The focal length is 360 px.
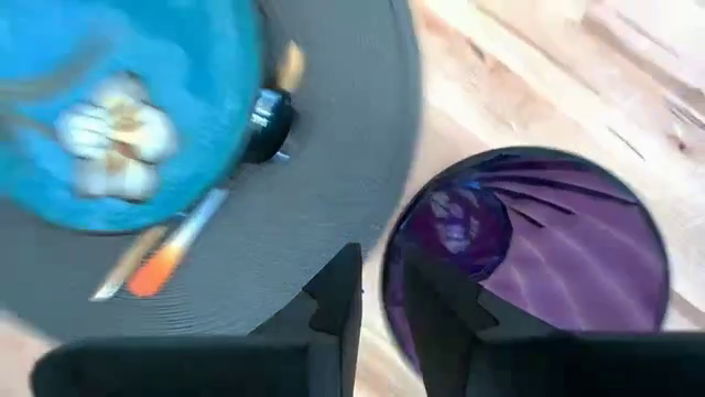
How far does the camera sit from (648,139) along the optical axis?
0.21 meters

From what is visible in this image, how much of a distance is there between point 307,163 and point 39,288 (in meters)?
0.23

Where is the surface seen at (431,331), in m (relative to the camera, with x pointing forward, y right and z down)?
(0.079, 0.018, 0.029)

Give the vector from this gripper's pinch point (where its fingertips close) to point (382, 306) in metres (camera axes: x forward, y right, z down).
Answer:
(0.126, 0.012, 0.052)

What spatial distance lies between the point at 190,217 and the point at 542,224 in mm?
233

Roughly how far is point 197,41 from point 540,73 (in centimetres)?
21.9

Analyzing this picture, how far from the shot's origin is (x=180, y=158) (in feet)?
0.78

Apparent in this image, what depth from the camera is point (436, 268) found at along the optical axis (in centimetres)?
8.6

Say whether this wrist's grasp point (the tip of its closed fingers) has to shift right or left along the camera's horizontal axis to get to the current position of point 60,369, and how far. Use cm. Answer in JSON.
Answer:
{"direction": "left", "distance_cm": 3.9}

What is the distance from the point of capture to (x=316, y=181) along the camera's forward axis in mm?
237

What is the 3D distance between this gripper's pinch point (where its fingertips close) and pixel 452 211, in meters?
0.13

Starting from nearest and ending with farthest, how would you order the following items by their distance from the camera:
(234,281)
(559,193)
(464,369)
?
(464,369) < (559,193) < (234,281)

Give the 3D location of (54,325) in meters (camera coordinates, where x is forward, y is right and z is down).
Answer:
(0.268, -0.222, 0.096)

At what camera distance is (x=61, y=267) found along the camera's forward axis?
263mm

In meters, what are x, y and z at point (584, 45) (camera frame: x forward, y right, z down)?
(0.215, 0.143, -0.093)

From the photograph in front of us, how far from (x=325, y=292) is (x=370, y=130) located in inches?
6.77

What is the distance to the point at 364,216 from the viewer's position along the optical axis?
235mm

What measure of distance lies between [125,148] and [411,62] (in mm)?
199

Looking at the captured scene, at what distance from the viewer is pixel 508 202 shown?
22.3 centimetres

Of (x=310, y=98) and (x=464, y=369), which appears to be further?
(x=310, y=98)

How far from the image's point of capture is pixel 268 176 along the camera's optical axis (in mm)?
241

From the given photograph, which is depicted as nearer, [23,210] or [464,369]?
[464,369]

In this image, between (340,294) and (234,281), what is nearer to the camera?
(340,294)

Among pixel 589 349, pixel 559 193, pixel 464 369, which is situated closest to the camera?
pixel 589 349

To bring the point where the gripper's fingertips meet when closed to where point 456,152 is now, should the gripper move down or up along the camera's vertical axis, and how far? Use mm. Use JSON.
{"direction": "up", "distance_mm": 48}

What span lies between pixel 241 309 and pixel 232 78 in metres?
0.15

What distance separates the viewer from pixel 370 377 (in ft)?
0.80
